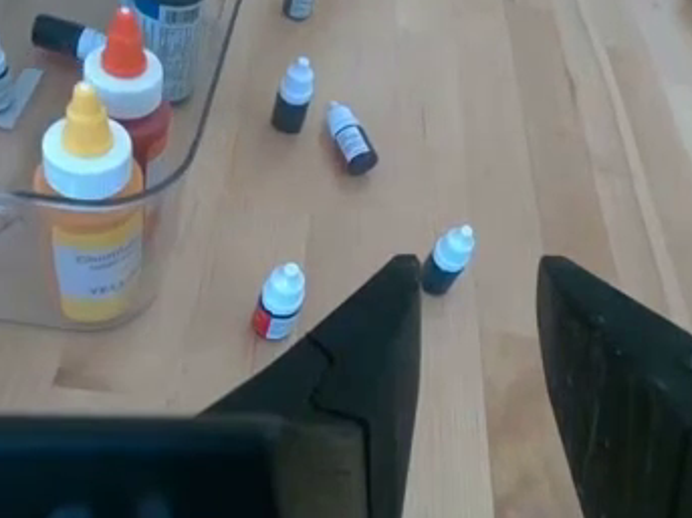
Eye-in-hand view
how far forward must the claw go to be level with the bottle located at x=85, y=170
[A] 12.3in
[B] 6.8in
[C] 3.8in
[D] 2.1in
[C]
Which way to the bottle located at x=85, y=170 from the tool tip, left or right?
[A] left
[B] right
[A]
